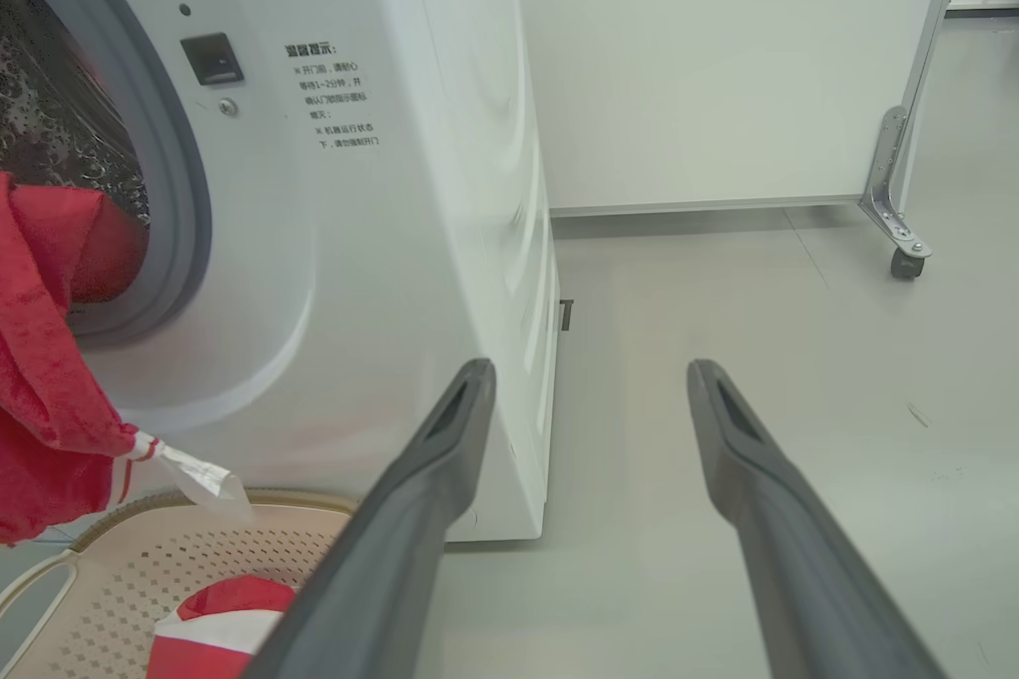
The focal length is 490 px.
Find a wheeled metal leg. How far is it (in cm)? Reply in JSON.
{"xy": [913, 252], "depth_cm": 79.3}
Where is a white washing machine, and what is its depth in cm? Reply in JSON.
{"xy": [289, 107], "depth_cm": 23.0}
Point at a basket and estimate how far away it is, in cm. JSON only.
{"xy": [164, 546], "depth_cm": 45.3}
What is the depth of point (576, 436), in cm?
64.9
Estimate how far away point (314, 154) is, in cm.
24.5
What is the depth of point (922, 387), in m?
0.651
